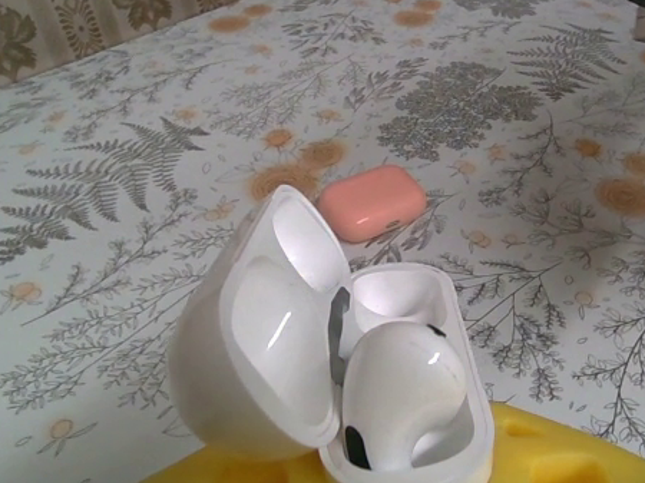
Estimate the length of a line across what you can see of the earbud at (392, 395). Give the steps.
Physical span ≈ 1.4 cm
Opposite edges: (342, 392), (464, 400)
Span in the image = √((464 − 342)² + (400 − 392)²) = 122 px
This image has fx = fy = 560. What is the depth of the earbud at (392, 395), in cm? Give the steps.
Distance from the camera = focal length × physical span / span in the image = 560 × 1.4 / 122 = 6.4 cm
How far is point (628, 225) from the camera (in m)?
0.338
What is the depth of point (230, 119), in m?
0.418
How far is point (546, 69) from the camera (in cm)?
48.4
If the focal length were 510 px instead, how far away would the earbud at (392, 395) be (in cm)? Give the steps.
Distance from the camera = focal length × physical span / span in the image = 510 × 1.4 / 122 = 5.9 cm
